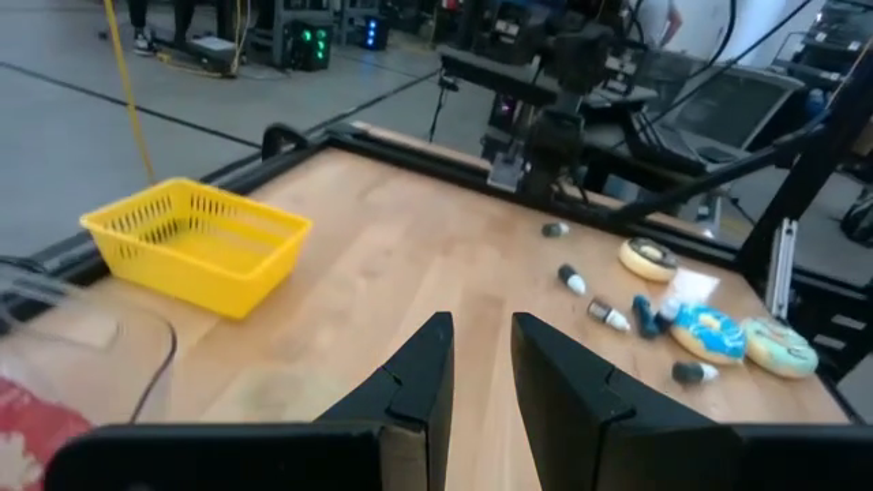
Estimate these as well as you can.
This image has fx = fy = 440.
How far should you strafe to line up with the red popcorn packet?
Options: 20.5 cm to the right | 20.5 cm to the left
20.5 cm to the left
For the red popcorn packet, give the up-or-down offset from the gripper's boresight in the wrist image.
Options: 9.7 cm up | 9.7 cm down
9.7 cm down
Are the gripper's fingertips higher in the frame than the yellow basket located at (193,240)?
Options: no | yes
no
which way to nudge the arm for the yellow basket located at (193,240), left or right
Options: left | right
left
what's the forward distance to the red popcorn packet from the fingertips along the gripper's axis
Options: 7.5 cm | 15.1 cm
7.5 cm
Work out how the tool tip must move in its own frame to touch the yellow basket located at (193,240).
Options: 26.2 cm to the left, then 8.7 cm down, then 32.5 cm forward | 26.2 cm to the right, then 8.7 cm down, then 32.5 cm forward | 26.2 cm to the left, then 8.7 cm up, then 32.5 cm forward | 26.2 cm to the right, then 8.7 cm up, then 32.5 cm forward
26.2 cm to the left, then 8.7 cm down, then 32.5 cm forward
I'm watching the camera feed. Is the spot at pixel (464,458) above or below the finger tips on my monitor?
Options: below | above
below
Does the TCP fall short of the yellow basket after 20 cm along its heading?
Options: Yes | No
Yes
